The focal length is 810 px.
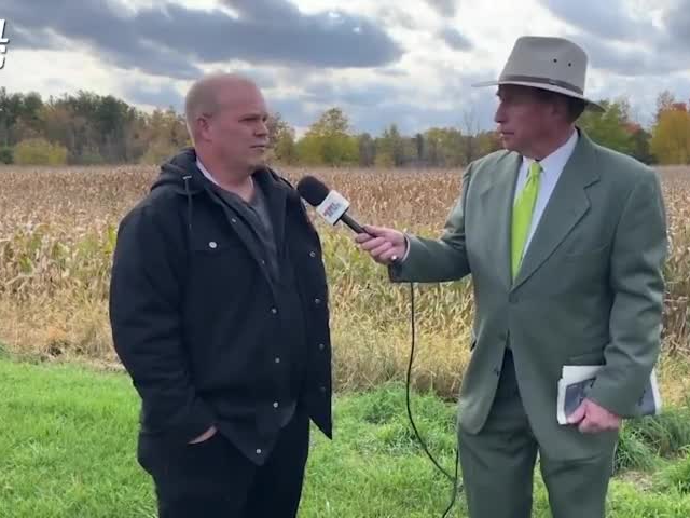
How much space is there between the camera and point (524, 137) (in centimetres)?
244

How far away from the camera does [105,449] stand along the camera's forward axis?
15.1 ft

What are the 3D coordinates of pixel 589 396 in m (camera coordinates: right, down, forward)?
(0.73, 0.41, 2.39)

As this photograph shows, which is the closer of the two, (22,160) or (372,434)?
(372,434)

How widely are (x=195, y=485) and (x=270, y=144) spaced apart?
107cm

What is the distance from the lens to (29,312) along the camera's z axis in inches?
313

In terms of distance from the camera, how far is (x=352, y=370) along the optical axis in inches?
237

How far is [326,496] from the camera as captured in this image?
3964mm

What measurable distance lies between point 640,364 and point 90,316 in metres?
6.00

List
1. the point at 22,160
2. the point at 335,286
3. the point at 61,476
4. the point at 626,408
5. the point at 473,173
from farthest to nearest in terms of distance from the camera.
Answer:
the point at 22,160 → the point at 335,286 → the point at 61,476 → the point at 473,173 → the point at 626,408

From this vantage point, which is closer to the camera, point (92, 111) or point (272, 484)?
point (272, 484)

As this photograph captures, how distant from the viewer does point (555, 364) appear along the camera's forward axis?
2461mm

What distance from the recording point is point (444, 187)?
19.7m

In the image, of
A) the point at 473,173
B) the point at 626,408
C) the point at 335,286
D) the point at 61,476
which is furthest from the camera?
the point at 335,286

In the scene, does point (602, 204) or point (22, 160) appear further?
point (22, 160)

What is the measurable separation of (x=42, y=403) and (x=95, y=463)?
3.79ft

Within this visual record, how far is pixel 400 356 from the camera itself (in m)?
6.03

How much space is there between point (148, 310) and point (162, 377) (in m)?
0.19

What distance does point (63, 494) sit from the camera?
4.06 m

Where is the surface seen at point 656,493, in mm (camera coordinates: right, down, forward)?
(1532, 1155, 3949)

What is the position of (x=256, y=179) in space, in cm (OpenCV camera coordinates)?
(-29, -26, 265)

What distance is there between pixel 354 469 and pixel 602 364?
6.84 feet

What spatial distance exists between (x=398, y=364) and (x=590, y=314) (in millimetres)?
3619
